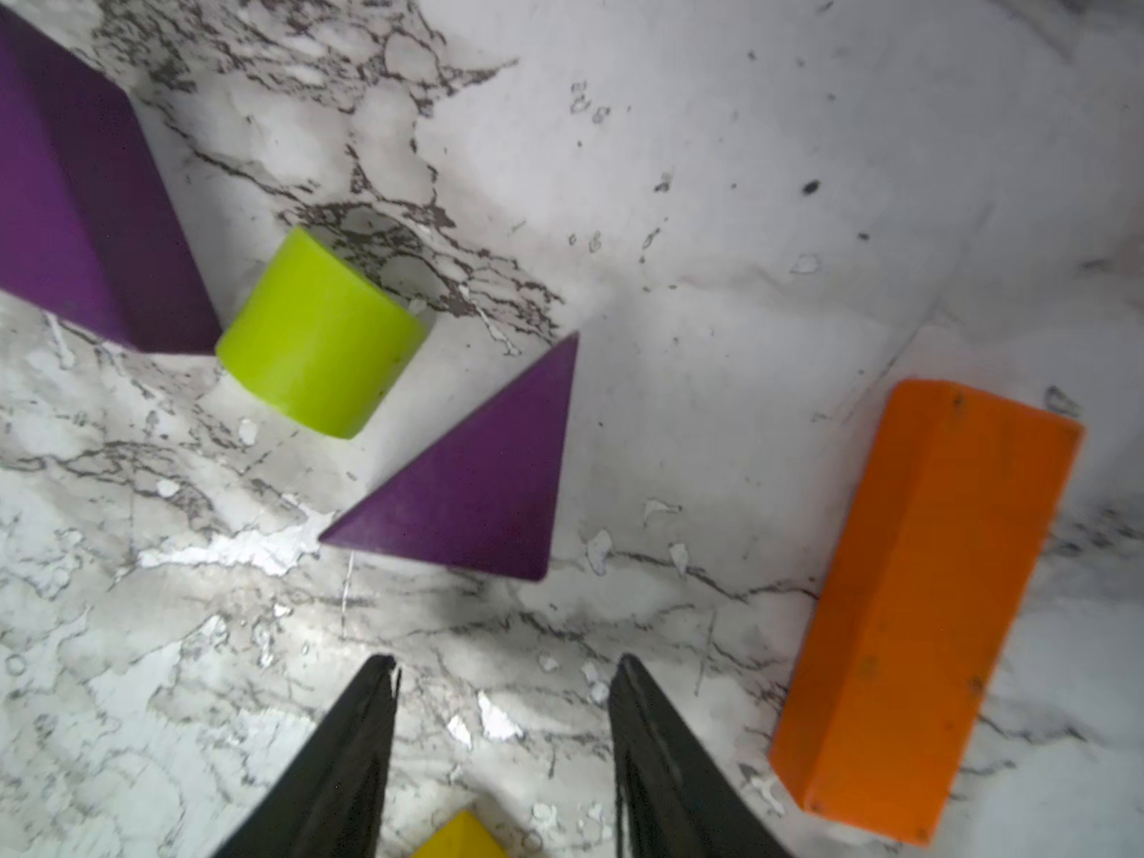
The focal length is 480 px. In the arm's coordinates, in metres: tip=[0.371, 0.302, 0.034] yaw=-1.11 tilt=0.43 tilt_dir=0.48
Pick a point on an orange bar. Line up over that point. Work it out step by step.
Orange bar: pixel (911, 608)
Where the gripper would land: (509, 643)
Offset right in the image ≈ 0.082 m
Offset up in the image ≈ 0.014 m
Image right, in the arm's axes = (cos(yaw), sin(yaw)) = (cos(-1.11), sin(-1.11)) = (0.445, -0.896)
Image up, in the arm's axes = (-sin(yaw), cos(yaw)) = (0.896, 0.445)
Move = offset right × image right + offset up × image up = 0.082 × (0.445, -0.896) + 0.014 × (0.896, 0.445) = (0.049, -0.067) m
Goal = tip + move = (0.371, 0.302) + (0.049, -0.067) = (0.420, 0.235) m
Distance to move = √(0.049² + (-0.067)²) = 0.083 m
Lined up already (within 0.02 m)? 0.083 ≥ 0.02, so no
